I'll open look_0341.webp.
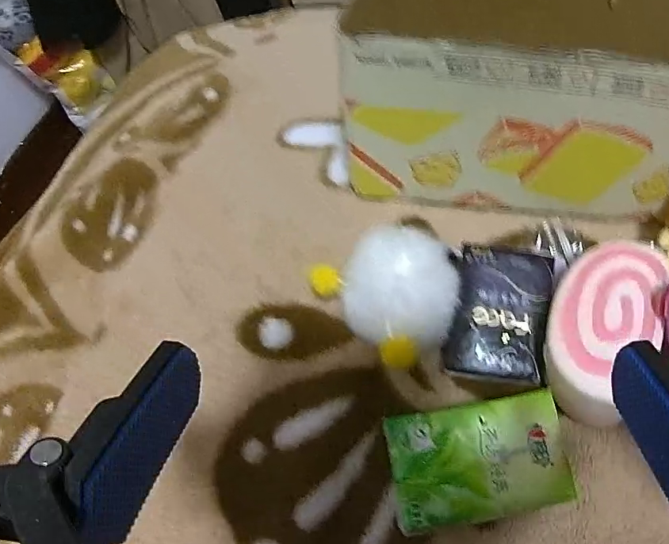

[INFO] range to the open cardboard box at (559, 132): 22.0 centimetres
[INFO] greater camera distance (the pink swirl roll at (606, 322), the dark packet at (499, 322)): the dark packet
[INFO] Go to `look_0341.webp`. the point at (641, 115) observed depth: 19.6 centimetres
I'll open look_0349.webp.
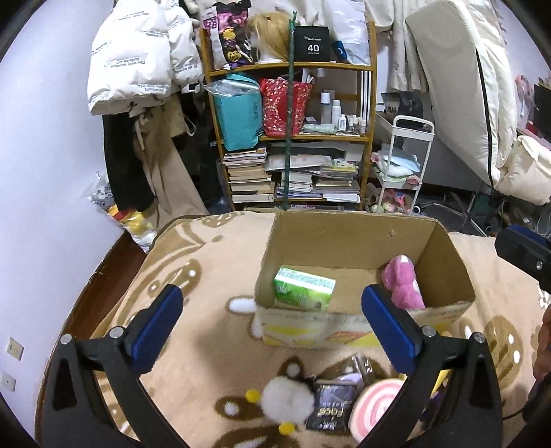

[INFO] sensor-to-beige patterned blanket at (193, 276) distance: 34.1 centimetres
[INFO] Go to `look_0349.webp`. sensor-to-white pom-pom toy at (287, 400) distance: 15.6 centimetres
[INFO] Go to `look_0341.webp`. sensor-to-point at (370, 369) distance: 23.9 centimetres
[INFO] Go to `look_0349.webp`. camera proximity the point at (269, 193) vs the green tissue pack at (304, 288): the green tissue pack at (304, 288)
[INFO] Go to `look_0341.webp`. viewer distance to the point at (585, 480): 19.5 centimetres
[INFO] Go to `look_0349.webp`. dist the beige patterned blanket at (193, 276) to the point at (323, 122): 85.6 centimetres
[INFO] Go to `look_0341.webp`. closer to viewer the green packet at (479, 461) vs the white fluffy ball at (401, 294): the green packet
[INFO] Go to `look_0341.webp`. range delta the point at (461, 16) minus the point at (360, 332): 8.1 centimetres
